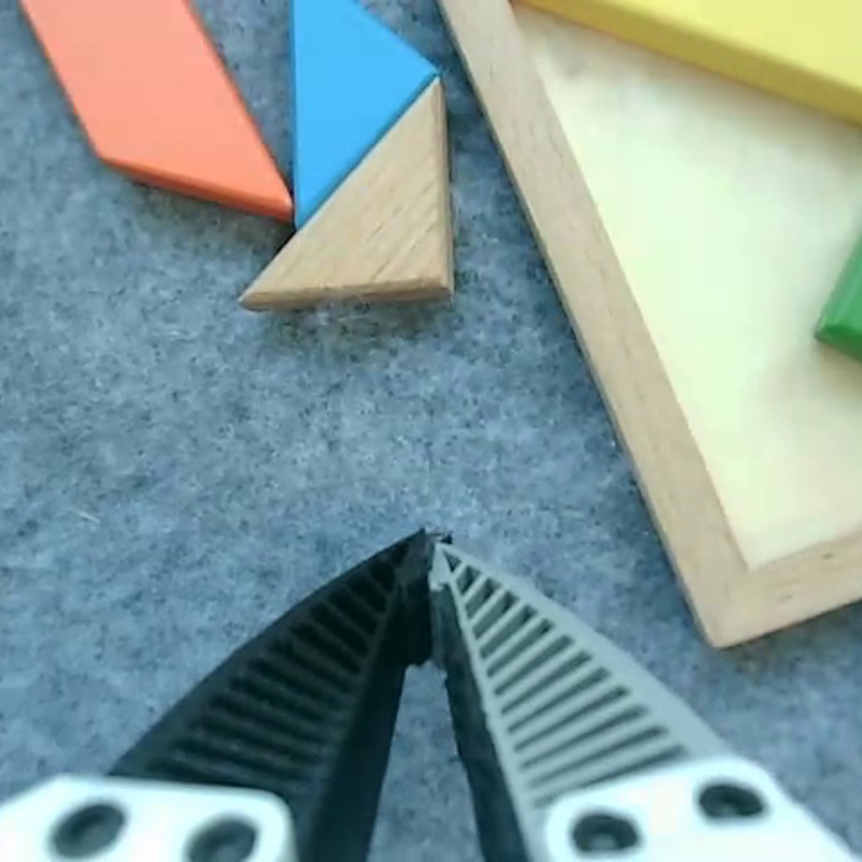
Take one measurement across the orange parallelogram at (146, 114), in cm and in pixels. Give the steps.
True size ≈ 2.5 cm
Opposite edges: (90, 143), (226, 73)
Apparent size = √((226 - 90)² + (143 - 73)²) = 153 px
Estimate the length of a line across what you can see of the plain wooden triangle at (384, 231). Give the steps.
True size ≈ 2.5 cm
Opposite edges: (336, 188), (451, 291)
Apparent size = √((451 - 336)² + (291 - 188)²) = 154 px
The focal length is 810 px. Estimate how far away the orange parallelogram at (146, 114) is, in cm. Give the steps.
Distance = focal length × true size / apparent size = 810 × 2.5 / 153 = 13.2 cm
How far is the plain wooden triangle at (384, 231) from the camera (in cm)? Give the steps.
Distance = focal length × true size / apparent size = 810 × 2.5 / 154 = 13.1 cm
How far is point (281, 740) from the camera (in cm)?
8.6
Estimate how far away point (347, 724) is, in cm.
8.9
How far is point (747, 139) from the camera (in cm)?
12.9
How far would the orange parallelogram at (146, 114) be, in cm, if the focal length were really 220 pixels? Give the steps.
Distance = focal length × true size / apparent size = 220 × 2.5 / 153 = 3.6 cm
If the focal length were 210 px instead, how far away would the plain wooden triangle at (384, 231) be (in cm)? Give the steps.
Distance = focal length × true size / apparent size = 210 × 2.5 / 154 = 3.4 cm
